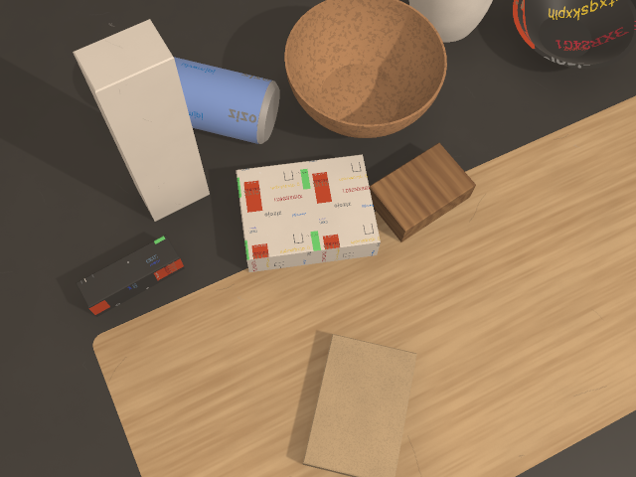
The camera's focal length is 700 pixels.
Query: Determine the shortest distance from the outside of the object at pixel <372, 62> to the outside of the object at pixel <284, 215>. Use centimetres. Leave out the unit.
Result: 1.3
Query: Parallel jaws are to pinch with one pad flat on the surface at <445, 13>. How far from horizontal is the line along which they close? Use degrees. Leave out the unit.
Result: 3
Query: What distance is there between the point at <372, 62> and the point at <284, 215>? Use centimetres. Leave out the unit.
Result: 17.7
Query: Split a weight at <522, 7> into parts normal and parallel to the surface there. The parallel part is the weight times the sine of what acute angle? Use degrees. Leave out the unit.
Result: 45
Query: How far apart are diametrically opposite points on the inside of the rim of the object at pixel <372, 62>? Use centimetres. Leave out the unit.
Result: 12.6
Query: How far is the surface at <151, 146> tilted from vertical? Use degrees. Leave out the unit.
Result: 0
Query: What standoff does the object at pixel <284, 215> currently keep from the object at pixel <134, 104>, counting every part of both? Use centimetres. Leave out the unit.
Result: 2.4
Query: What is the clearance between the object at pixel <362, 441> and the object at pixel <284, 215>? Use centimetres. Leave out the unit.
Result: 6.1
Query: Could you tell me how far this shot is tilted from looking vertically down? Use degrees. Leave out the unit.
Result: 23
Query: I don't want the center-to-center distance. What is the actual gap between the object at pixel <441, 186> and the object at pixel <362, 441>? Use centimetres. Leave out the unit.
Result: 9.0
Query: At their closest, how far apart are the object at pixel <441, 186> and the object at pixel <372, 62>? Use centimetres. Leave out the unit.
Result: 2.5
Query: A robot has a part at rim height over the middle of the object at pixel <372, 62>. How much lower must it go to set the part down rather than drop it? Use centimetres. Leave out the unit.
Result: 5.5
